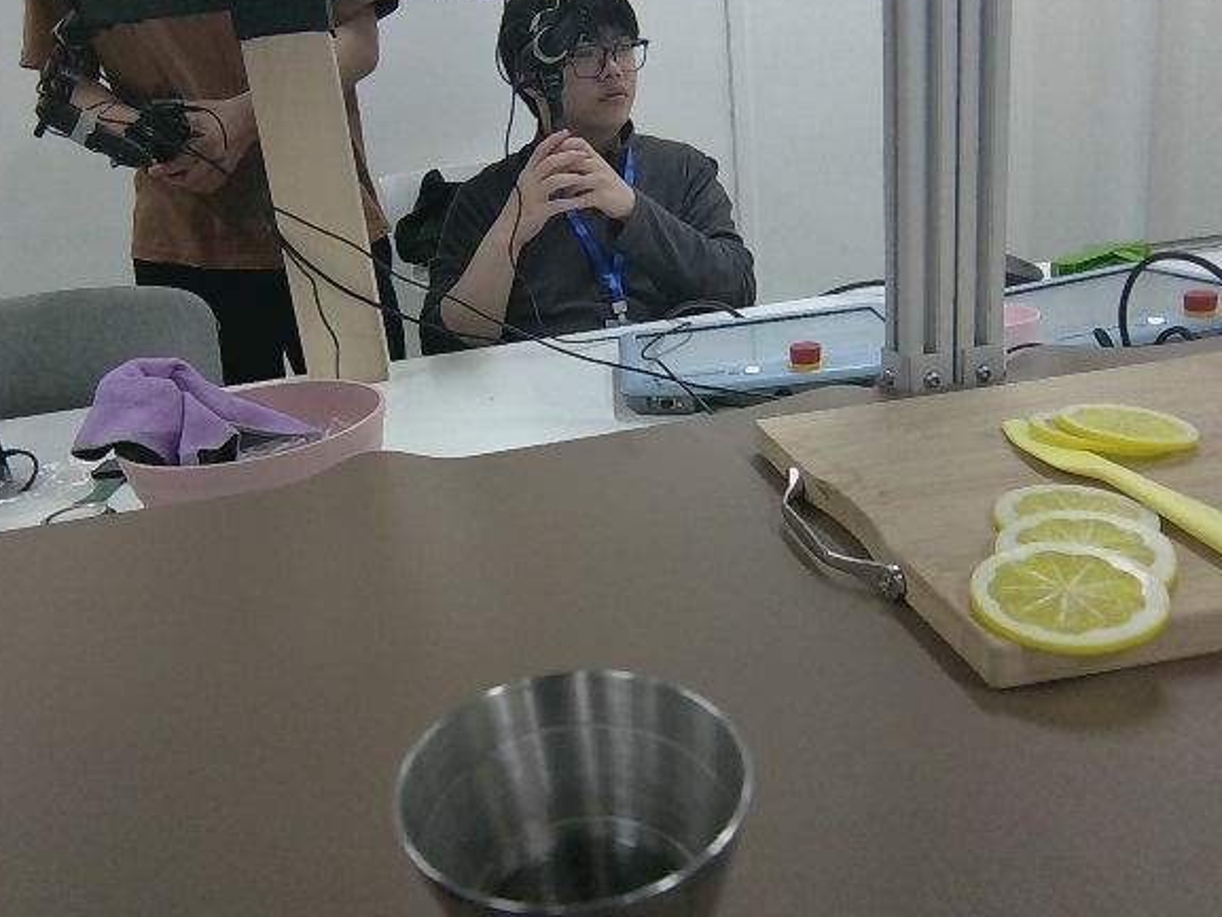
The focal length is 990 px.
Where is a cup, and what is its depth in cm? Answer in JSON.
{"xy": [583, 790], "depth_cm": 15.1}
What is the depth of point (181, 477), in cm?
64.5
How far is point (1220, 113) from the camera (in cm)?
214.3
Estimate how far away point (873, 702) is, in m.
0.323
